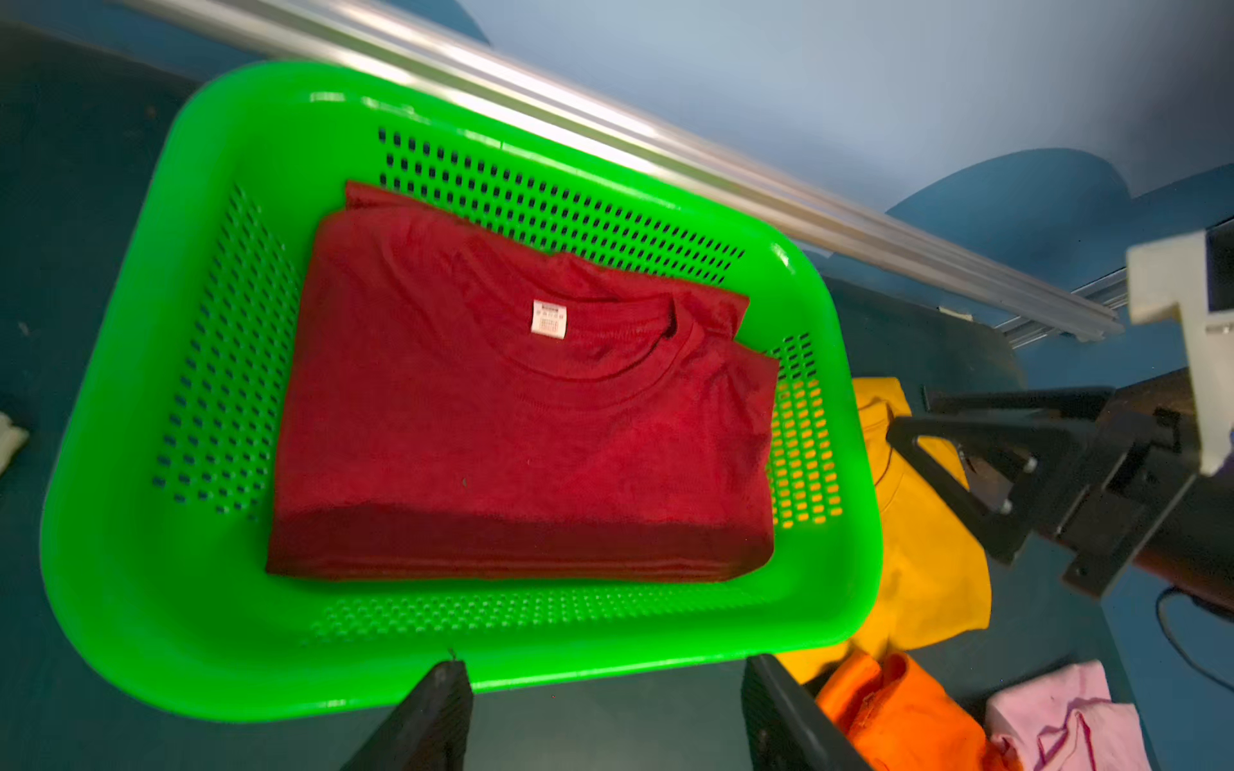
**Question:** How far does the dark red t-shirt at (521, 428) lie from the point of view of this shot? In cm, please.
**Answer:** 25.9 centimetres

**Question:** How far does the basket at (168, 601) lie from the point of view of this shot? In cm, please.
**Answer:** 14.1 centimetres

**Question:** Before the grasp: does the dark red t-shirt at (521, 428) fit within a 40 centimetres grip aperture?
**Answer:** Yes

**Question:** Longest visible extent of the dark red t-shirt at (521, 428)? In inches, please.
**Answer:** 11.8 inches

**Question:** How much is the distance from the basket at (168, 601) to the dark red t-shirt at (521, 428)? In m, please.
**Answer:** 0.156 metres

